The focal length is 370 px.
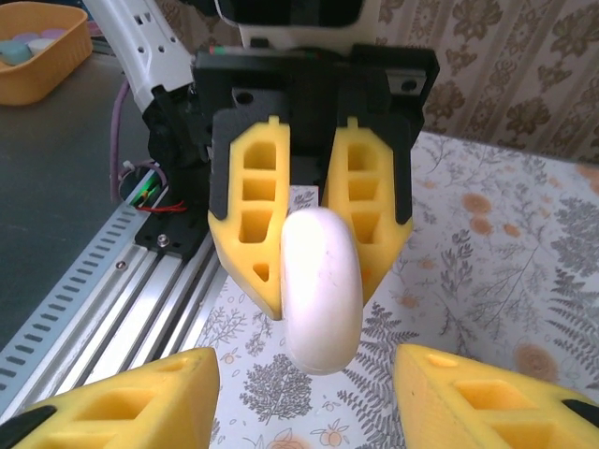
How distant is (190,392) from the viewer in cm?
7.3

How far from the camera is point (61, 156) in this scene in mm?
502

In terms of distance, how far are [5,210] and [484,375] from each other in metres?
0.54

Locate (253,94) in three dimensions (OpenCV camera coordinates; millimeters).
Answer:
(-17, -45, 128)

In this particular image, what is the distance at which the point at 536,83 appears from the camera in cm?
57.4

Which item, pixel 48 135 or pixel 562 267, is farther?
pixel 48 135

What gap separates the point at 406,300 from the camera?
389 mm

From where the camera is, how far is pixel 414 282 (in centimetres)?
40.5

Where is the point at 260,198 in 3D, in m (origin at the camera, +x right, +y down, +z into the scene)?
(-0.014, -0.009, 0.125)

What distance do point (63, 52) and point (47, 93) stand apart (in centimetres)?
7.8

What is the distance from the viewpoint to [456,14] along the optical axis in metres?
0.53

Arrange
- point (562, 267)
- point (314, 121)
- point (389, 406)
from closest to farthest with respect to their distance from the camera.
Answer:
point (314, 121), point (389, 406), point (562, 267)

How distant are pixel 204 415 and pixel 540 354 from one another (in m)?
0.39

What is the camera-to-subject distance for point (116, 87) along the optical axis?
2.050 feet

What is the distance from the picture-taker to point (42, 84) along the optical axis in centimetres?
57.6

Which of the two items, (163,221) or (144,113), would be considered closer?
(144,113)

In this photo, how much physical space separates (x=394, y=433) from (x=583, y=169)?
0.51m

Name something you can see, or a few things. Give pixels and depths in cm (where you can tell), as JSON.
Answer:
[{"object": "yellow bin", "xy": [42, 48]}, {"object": "case", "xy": [320, 291], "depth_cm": 9.0}]
